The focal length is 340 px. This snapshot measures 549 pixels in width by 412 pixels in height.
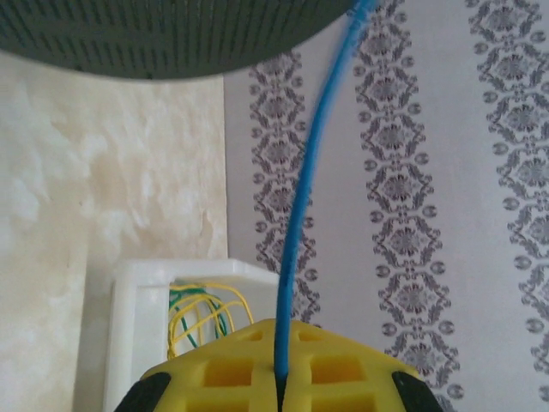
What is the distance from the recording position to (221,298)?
0.31 meters

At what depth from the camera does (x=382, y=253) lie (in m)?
0.37

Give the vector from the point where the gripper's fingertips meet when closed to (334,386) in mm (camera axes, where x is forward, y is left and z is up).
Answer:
(-33, -10, 4)

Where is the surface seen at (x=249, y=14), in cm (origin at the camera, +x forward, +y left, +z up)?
(12.2, 0.9, 7.1)

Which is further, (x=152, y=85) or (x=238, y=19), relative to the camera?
(x=152, y=85)

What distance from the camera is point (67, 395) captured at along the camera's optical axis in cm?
17.4

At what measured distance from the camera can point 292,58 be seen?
433 millimetres

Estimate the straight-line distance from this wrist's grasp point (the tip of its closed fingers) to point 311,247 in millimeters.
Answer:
295

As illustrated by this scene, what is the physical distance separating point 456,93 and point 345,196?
0.558 feet

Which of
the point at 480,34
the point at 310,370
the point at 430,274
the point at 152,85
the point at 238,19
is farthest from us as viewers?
the point at 480,34

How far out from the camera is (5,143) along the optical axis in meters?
0.16

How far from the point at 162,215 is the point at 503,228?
1.092 ft

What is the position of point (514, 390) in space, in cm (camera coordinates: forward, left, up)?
(31.5, -22.6, -17.1)

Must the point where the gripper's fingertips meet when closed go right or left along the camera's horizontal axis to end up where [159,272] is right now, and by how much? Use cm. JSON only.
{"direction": "left", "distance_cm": 6.6}

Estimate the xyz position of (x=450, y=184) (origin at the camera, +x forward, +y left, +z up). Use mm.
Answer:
(361, -189, 27)

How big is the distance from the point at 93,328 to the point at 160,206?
109mm

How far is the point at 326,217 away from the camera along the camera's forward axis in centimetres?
38.8

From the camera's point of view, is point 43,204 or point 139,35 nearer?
point 139,35

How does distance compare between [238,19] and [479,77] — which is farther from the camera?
[479,77]

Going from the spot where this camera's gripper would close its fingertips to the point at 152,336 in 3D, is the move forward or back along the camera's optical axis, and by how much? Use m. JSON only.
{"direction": "forward", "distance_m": 0.090}

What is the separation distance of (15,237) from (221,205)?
0.25m

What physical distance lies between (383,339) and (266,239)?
0.17m

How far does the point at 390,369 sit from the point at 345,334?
317 mm

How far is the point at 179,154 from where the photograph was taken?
1.039ft

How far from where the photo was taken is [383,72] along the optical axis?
401 millimetres

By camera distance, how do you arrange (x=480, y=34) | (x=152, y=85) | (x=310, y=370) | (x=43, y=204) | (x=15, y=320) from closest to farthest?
(x=310, y=370)
(x=15, y=320)
(x=43, y=204)
(x=152, y=85)
(x=480, y=34)

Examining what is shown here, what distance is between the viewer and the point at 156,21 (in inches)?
4.79
